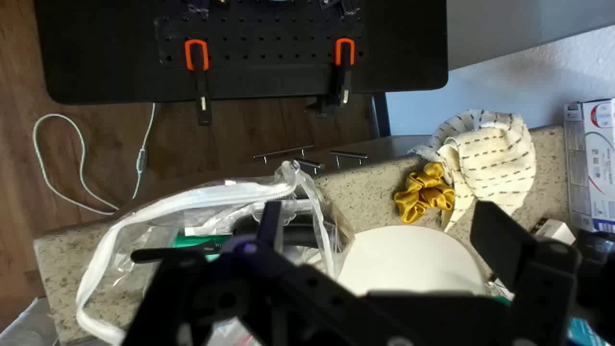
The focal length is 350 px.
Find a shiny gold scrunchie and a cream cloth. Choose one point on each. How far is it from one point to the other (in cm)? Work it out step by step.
Shiny gold scrunchie: pixel (422, 193), depth ≈ 54.4 cm
Cream cloth: pixel (499, 159), depth ≈ 54.4 cm
Gap in the image plane ≈ 13.0 cm
Depth gap = 54.4 − 54.4 = 0.0 cm
Straight-line distance = √(gap in the image plane² + depth gap²) = √(13.0² + 0.0²) = 13.0 cm
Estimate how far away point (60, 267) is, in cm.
42.5
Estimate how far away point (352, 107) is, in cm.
143.4
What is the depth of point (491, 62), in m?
0.825
